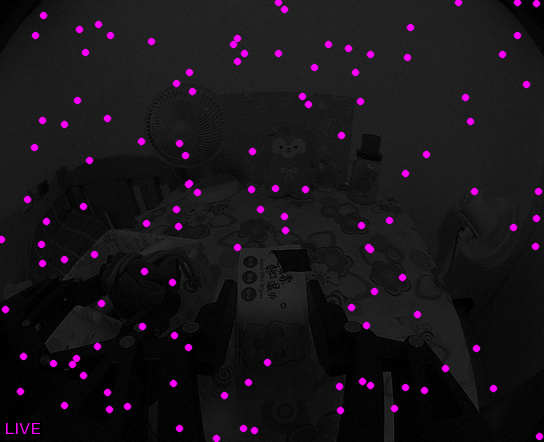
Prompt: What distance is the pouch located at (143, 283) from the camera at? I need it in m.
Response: approximately 0.117m

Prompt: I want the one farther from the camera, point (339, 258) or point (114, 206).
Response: point (114, 206)

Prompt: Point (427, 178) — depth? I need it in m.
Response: approximately 0.599m

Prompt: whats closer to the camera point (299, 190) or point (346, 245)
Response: point (346, 245)

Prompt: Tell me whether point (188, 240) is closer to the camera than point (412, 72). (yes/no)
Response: yes

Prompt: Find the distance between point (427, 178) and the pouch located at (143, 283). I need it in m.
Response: approximately 0.808m

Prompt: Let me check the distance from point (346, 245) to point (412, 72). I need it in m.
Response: approximately 0.566m

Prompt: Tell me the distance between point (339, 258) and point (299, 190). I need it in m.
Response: approximately 0.239m

